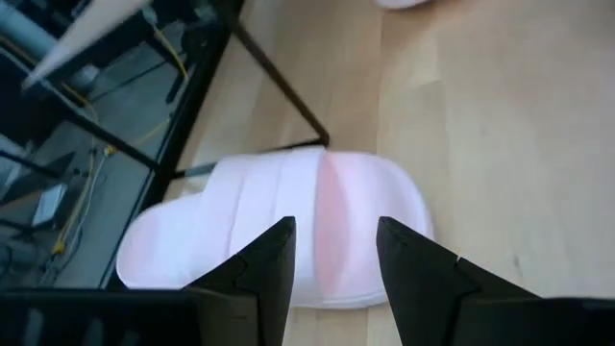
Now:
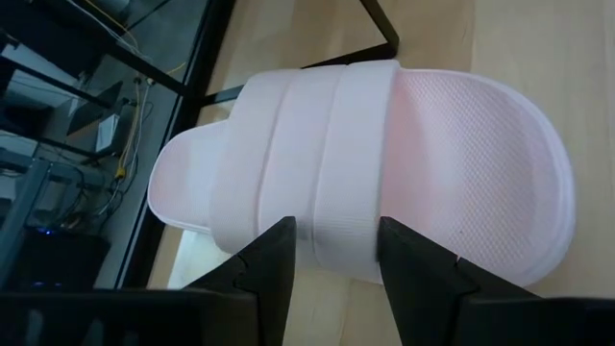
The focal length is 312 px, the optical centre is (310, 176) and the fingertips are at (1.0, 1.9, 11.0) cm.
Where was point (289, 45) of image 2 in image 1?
[251, 133]
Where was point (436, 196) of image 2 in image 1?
[355, 239]
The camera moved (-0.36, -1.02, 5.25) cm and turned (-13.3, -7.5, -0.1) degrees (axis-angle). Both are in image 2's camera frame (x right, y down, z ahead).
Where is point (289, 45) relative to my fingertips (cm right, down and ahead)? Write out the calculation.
In image 1: (251, 133)
Lens distortion: small
Corrected for the turn = (251, 133) rotated by (13.3, 7.5, 0.1) degrees = (291, 57)
Parallax in y = 57 - 45 = 12 px
Pixels from centre = 57 - 176 = -119 px
Depth = (focal length · move down - pixels from centre · move ahead) / parallax = (312 · (-1.02) - (-119) · 5.25) / 12 = (-318.24 - (-624.75)) / 12 = 306.51 / 12 = 25.5 cm
Right of the camera = (x - centre x) · depth / focal length = (289 - 310) · 25.5 / 312 = -1.7 cm
Down from the camera = (y - centre y) · depth / focal length = (45 - 176) · 25.5 / 312 = -10.7 cm
Offset = (right, down, depth) - fingertips = (-1.7, -10.7, 25.5) - (1.0, 1.9, 11.0) = (-2.7, -12.6, 14.5) cm
Would closing now pinch that exact spot? no
